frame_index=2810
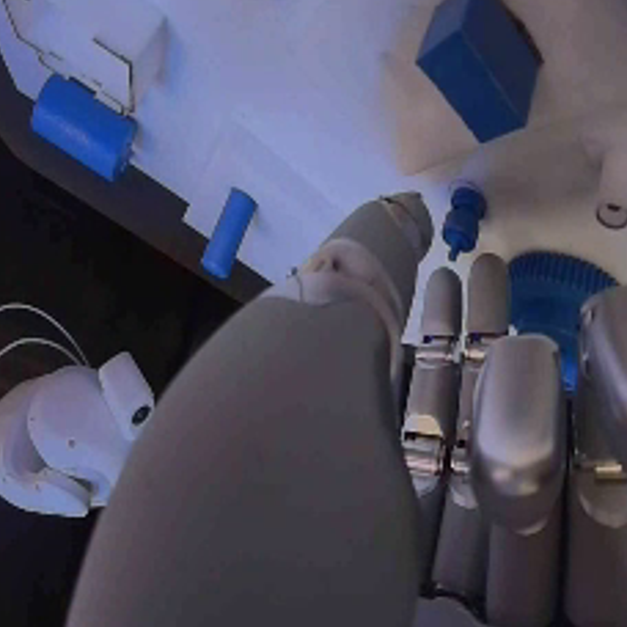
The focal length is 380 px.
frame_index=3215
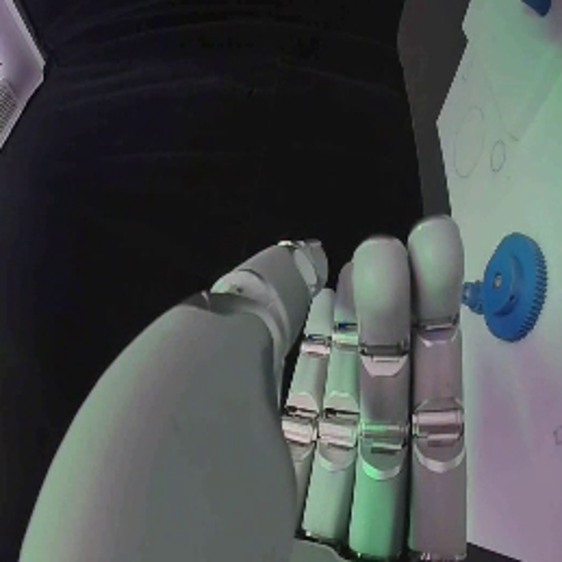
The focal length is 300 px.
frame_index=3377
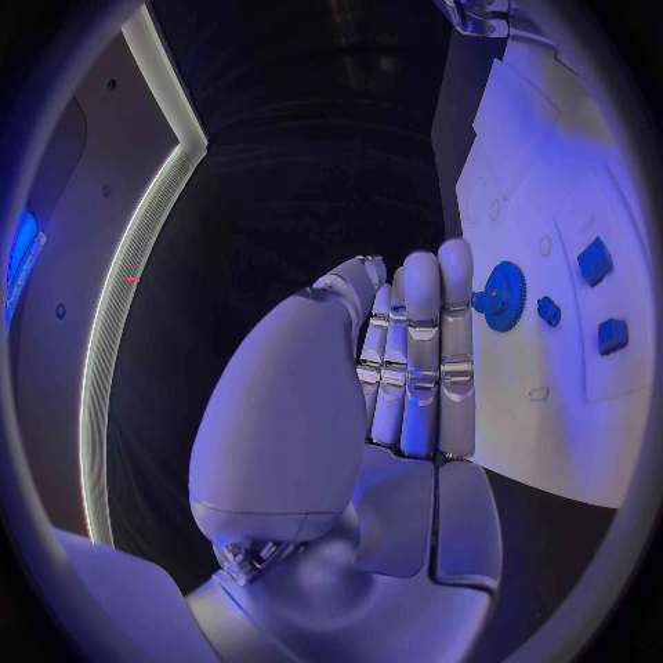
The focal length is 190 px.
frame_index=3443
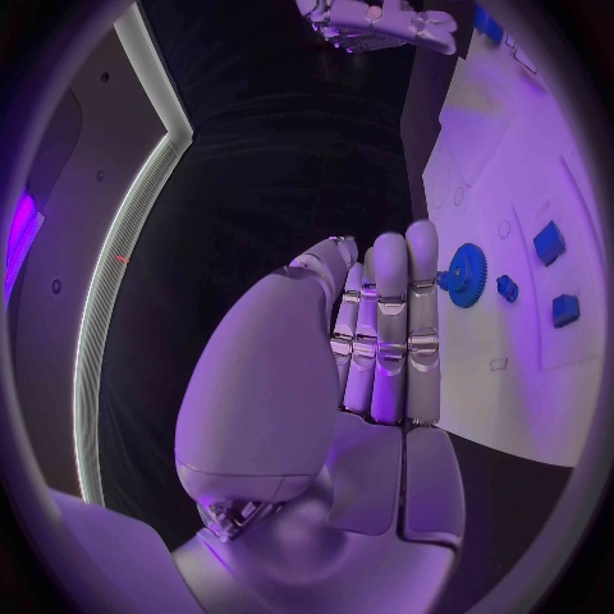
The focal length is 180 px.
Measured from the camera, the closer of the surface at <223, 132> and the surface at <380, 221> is the surface at <380, 221>.
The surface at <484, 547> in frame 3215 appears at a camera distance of 5.5 inches.
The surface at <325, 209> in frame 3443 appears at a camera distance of 27.5 inches.
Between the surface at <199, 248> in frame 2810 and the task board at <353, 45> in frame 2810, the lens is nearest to the task board at <353, 45> in frame 2810.
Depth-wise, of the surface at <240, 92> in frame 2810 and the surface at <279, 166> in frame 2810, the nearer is the surface at <240, 92> in frame 2810.
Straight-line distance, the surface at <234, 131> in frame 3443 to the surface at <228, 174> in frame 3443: 15.3 inches.
